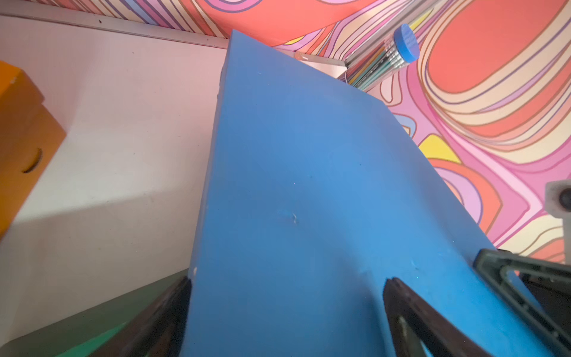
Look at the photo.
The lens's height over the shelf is 31.9 centimeters.
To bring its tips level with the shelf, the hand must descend 23.3 centimeters.
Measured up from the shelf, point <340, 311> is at 25.1 centimeters.
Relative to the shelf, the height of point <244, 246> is 23.4 centimeters.
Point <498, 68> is 28.9 centimeters above the shelf.
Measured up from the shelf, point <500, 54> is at 29.8 centimeters.
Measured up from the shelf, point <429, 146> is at 12.4 centimeters.
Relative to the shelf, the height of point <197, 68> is 0.0 centimeters.
